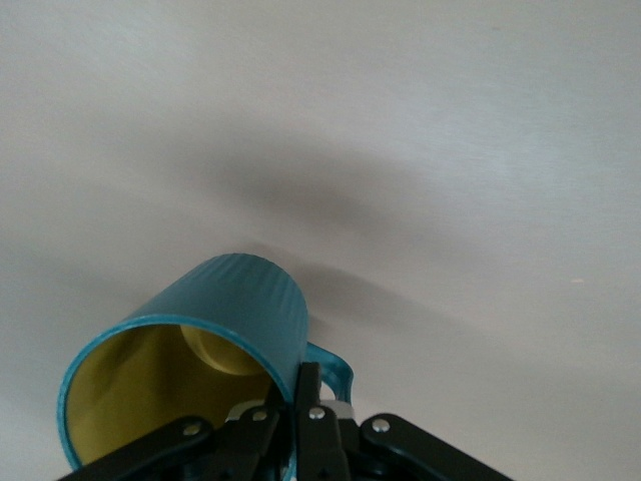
how far away is point (495,159) from the camera in this shot
Options: 22.2 cm | 37.0 cm
22.2 cm
Please estimate how far the cup at pixel (225,321) lies from the loop handle at pixel (331,369).
Options: 5.6 cm | 9.0 cm
9.0 cm
Along the viewing direction, how far away is the cup at pixel (225,321)?
Options: 6.4 cm | 13.2 cm | 3.1 cm | 1.5 cm
13.2 cm
